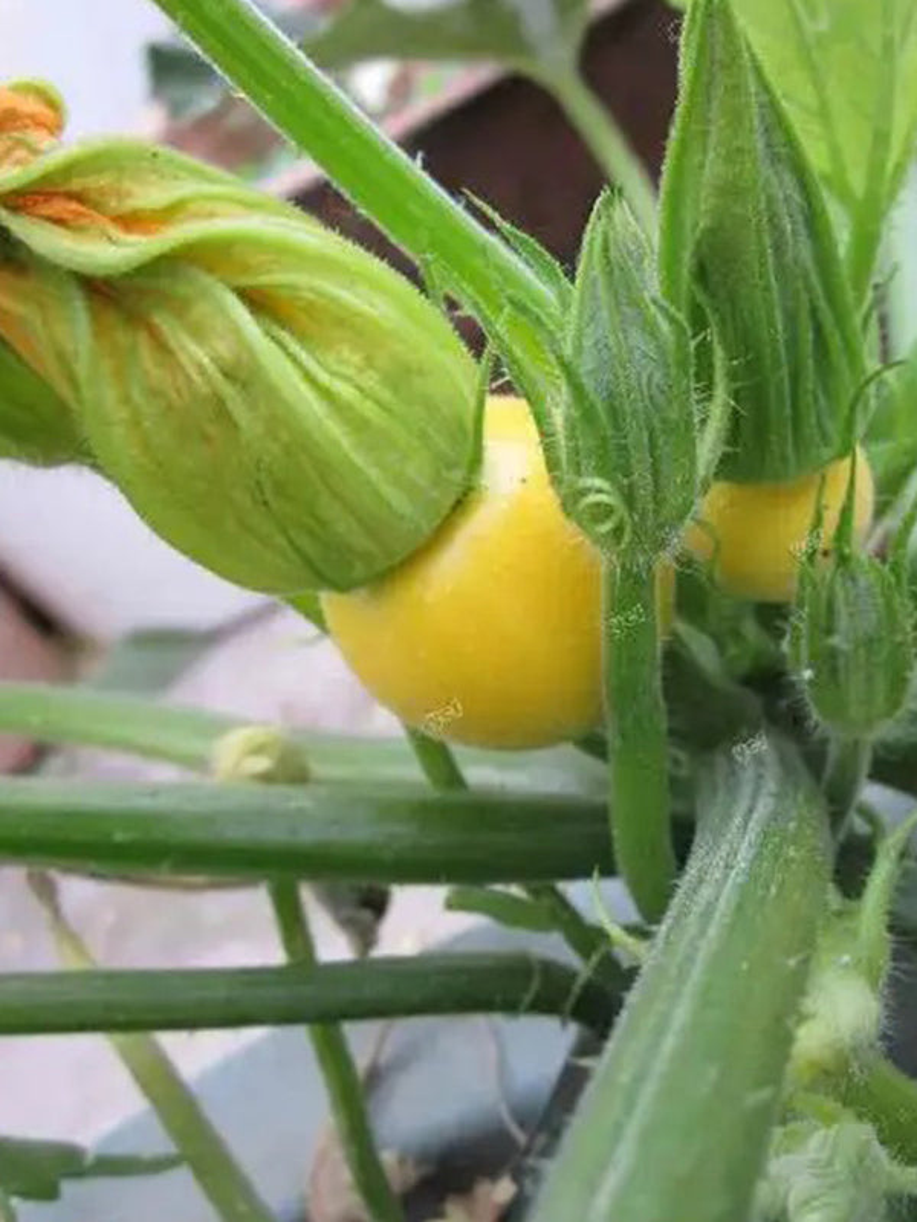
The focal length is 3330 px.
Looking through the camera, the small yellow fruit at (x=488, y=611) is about 18.4 in away.
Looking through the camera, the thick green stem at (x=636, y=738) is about 18.1 in away.
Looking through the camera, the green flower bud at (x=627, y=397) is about 16.1 in away.
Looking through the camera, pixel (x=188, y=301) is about 17.0 in away.
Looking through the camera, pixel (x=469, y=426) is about 18.1 in away.
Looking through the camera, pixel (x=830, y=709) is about 18.0 in away.
